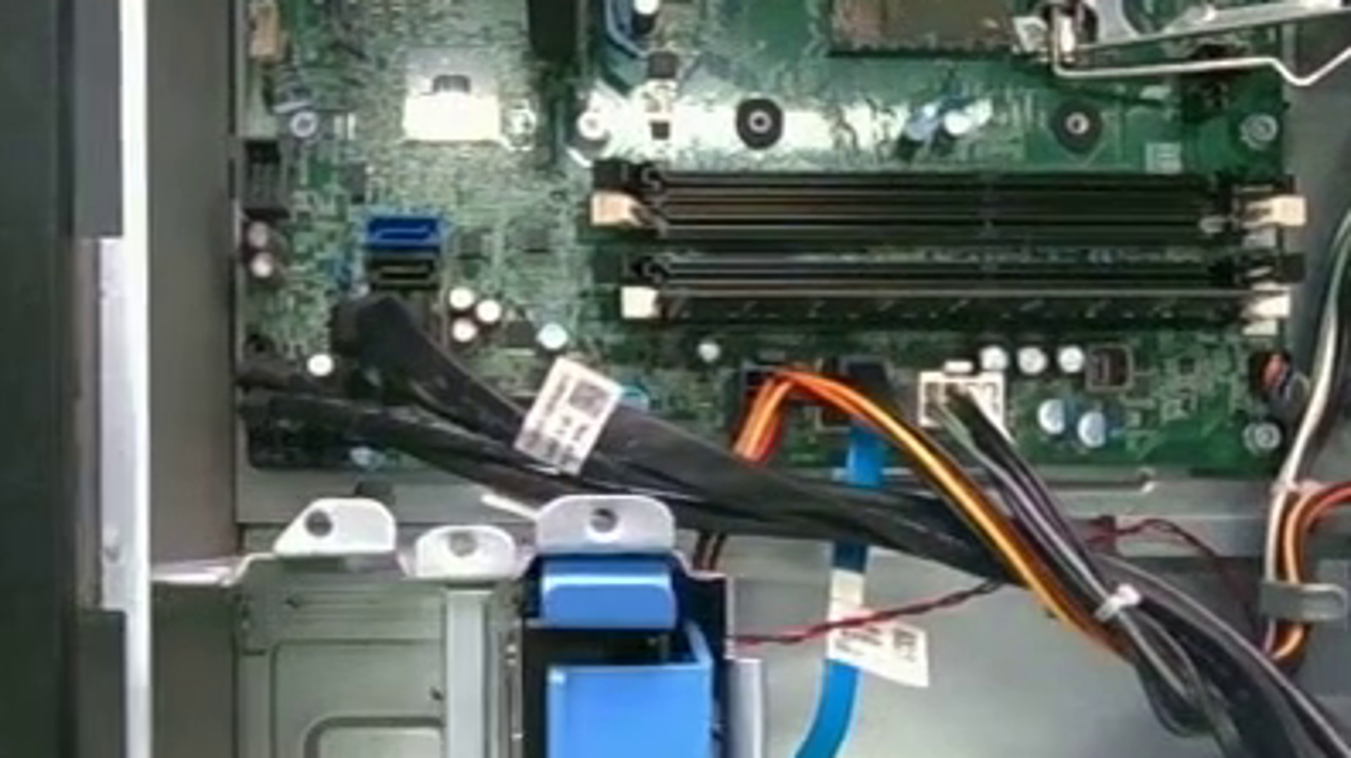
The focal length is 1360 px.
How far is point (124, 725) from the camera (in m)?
0.160
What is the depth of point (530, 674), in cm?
17.4
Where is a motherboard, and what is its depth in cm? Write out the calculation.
Position in the image: (649, 69)
Opposite edges: (243, 88), (1281, 88)
Span in pixels = 1281 − 243 = 1038 px
True span ≈ 24.1 cm
Distance = focal length × true span / span in pixels = 1360 × 24.1 / 1038 = 31.6 cm
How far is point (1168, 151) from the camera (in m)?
0.315
